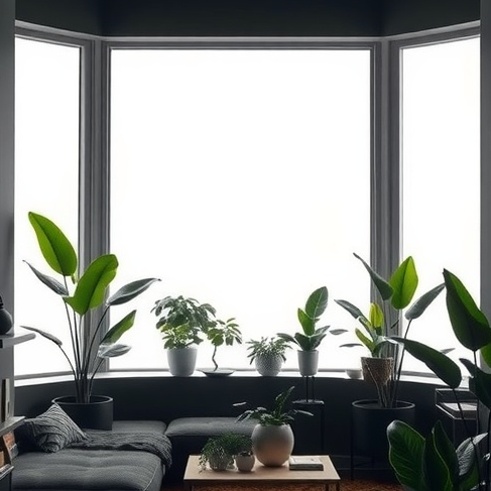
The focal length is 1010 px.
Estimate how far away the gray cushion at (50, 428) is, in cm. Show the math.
Opposite edges: (19, 449), (79, 428)
Physical size ≈ 35.7 cm
Apparent size = sqrt((79 - 19)^2 + (449 - 428)^2) = 64 px
Depth = focal length * physical size / apparent size = 1010 * 35.7 / 64 = 563.4 cm
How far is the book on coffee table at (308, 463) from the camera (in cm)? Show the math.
Opposite edges: (288, 464), (323, 464)
Physical size ≈ 18.6 cm
Apparent size = 323 - 288 = 35 px
Depth = focal length * physical size / apparent size = 1010 * 18.6 / 35 = 536.7 cm
